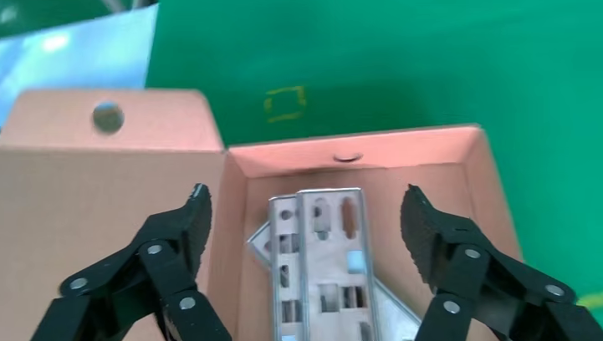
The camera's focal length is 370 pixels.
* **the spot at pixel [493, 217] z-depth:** 25 cm
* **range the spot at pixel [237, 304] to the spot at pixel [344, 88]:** 20 cm
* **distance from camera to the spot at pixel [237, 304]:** 26 cm
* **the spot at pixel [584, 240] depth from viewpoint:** 25 cm
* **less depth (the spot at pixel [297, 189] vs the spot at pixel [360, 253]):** the spot at pixel [360, 253]
